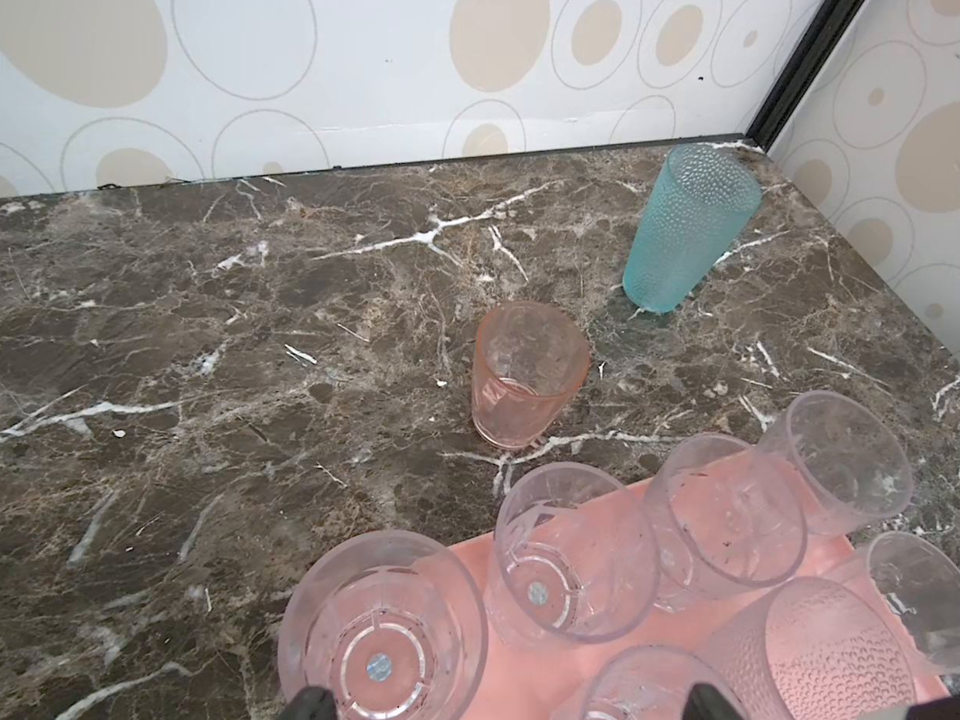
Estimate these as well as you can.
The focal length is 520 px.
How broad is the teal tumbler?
2.8 inches
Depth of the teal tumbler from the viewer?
15.9 inches
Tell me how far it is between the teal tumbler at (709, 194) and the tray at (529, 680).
13.9 inches
